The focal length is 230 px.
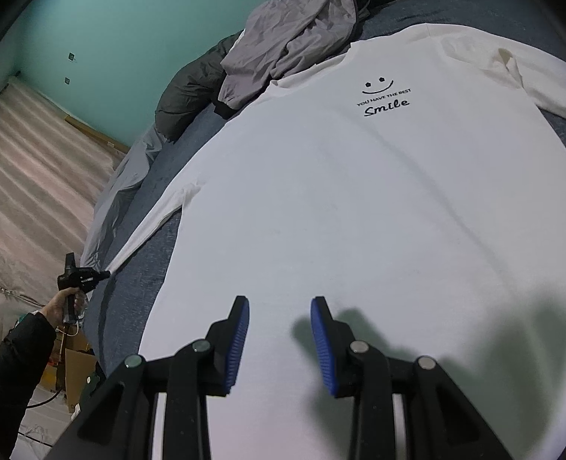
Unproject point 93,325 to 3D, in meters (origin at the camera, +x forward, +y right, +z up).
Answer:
(0.561, -0.677, -0.327)

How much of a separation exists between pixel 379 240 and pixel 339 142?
0.12 m

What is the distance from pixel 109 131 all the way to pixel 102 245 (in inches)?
53.14

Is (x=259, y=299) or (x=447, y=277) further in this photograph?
(x=259, y=299)

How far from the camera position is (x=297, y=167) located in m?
0.24

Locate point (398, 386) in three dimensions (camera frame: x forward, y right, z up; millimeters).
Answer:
(61, 42, -55)

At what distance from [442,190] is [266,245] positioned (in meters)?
0.15

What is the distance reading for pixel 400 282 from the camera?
11.9 cm

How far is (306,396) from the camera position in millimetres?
115

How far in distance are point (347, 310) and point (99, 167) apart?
2168mm

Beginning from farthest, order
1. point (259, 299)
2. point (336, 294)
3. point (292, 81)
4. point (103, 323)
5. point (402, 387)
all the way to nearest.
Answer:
point (103, 323)
point (292, 81)
point (259, 299)
point (336, 294)
point (402, 387)

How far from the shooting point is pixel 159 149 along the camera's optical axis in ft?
3.90

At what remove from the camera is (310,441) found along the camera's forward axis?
0.10 metres

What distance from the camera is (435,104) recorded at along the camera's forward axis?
0.16m

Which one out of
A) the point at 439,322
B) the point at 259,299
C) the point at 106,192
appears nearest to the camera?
the point at 439,322

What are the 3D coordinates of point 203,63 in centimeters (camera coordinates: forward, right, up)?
(76.5, -33.3, 72.1)

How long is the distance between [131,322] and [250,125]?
43.8 cm

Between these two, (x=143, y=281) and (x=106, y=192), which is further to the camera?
(x=106, y=192)

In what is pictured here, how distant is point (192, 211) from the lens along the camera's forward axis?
367 millimetres

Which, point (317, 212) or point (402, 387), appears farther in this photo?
point (317, 212)

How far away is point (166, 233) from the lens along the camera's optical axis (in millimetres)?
413

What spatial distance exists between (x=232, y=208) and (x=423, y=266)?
8.94 inches

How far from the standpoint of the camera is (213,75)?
756mm
